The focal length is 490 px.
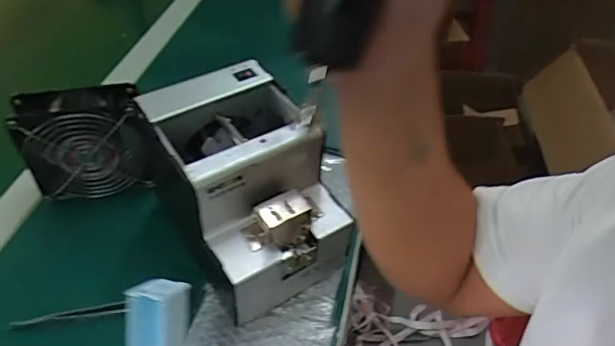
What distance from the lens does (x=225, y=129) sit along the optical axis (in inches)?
18.34

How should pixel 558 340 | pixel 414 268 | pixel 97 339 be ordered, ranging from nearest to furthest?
pixel 558 340
pixel 414 268
pixel 97 339

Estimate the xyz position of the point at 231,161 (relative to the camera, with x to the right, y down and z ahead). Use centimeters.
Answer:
(-6.1, -0.9, 40.0)

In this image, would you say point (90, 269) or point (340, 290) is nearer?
point (340, 290)

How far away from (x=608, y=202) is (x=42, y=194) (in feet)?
1.719

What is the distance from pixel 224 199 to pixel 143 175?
7.21 inches

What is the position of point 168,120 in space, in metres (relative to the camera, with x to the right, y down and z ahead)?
(-0.128, -0.049, 0.455)

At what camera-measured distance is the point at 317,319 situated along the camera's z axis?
1.537 feet

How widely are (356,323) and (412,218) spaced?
1.020 metres

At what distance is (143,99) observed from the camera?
0.453 m

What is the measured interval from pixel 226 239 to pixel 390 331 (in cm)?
97.1

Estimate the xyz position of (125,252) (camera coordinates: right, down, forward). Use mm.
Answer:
(-218, 95, 590)

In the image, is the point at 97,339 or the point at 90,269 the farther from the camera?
the point at 90,269

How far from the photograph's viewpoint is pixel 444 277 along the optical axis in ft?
1.202

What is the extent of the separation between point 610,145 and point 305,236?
5.255ft

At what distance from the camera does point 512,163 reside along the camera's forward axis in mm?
1486

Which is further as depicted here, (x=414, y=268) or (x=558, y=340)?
(x=414, y=268)

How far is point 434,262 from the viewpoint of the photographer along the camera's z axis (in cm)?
35.7

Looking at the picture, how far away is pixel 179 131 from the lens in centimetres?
46.8

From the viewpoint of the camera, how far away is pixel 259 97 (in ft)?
1.585

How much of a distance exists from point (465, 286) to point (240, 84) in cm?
27.2

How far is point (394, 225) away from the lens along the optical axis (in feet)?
1.095

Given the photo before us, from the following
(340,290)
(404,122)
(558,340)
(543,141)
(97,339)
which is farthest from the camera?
(543,141)
